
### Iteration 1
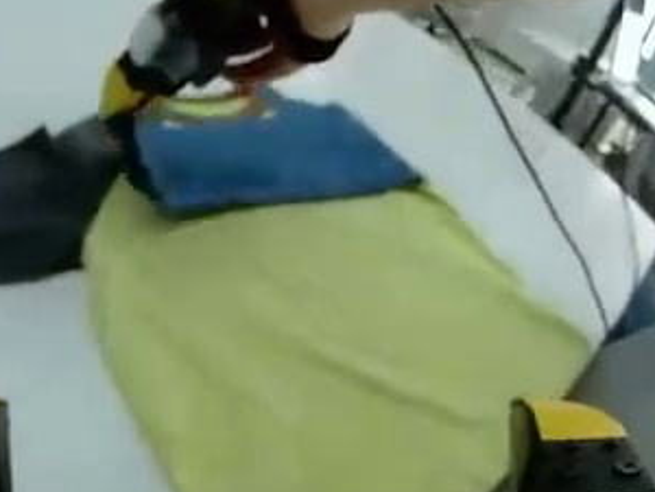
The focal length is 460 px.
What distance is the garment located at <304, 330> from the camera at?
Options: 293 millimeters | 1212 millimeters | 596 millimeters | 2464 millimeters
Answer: 293 millimeters
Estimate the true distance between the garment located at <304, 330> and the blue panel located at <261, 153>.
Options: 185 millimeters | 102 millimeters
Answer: 185 millimeters
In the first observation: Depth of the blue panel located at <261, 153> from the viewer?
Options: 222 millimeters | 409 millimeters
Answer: 409 millimeters

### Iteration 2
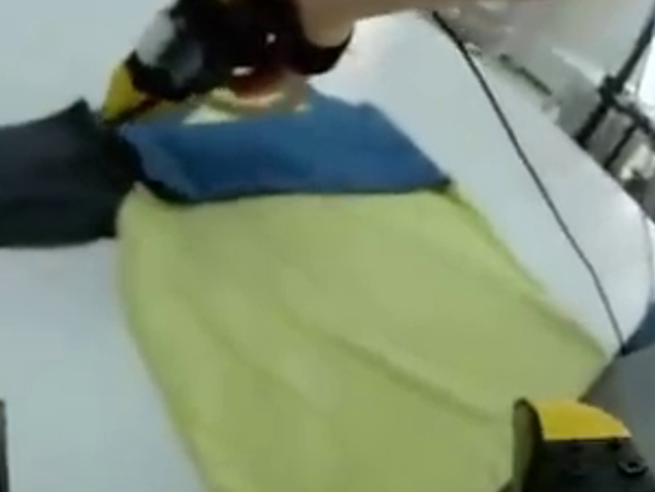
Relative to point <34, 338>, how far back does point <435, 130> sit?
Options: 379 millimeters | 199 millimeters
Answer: 379 millimeters

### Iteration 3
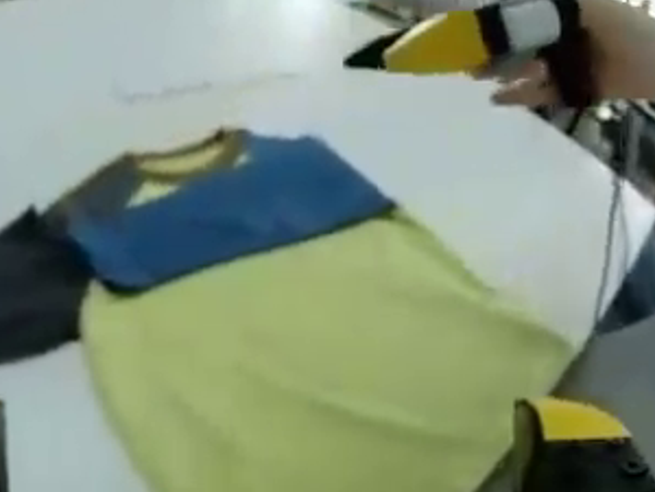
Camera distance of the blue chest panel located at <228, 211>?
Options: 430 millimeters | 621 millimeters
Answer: 430 millimeters
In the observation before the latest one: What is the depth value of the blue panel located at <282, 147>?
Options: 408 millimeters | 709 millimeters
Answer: 408 millimeters
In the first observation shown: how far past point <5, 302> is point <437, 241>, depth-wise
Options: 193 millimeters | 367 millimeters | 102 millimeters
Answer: 193 millimeters
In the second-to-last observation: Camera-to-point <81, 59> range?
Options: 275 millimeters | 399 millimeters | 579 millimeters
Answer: 399 millimeters
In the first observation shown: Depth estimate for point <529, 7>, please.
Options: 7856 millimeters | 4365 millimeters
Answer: 4365 millimeters
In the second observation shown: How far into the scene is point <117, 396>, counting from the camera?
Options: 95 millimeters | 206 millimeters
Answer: 206 millimeters
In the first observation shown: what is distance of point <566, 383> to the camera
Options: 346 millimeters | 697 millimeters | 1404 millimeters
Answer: 346 millimeters
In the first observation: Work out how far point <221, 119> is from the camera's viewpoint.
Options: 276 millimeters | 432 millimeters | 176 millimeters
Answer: 432 millimeters
